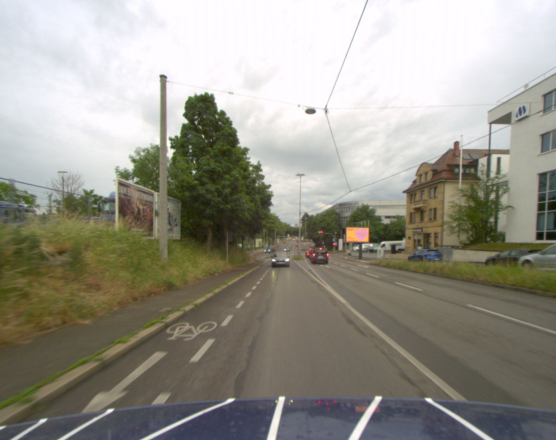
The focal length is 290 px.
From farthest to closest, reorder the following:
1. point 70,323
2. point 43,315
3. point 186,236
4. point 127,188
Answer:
1. point 186,236
2. point 127,188
3. point 70,323
4. point 43,315

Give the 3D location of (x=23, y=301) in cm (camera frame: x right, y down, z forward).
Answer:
(-502, 162, 555)

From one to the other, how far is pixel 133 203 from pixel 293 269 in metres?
14.7

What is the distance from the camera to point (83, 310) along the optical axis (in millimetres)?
6048

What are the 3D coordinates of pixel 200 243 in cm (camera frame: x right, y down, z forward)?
(-673, 214, 2485)

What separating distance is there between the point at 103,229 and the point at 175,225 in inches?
323

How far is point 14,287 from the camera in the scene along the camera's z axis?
5.62 m

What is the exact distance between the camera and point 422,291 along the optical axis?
37.9 feet

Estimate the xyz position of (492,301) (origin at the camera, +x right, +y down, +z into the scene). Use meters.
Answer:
(7.11, 2.71, 9.09)

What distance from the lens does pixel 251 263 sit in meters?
32.5

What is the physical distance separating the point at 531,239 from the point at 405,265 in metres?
13.4

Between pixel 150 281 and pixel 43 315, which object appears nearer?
pixel 43 315

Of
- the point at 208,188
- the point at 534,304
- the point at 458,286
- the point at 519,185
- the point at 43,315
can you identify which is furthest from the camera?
the point at 519,185

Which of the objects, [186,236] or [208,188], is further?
[186,236]

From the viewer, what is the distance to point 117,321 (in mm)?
6362

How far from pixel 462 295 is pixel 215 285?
33.6 feet

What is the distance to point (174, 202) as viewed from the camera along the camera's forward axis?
65.8 feet

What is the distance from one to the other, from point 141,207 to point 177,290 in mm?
7181

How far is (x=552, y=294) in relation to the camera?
9.09 metres

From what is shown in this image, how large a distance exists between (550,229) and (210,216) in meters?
28.7

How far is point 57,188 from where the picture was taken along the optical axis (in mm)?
38147

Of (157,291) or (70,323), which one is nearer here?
(70,323)

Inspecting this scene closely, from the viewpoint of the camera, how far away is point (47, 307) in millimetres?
5291
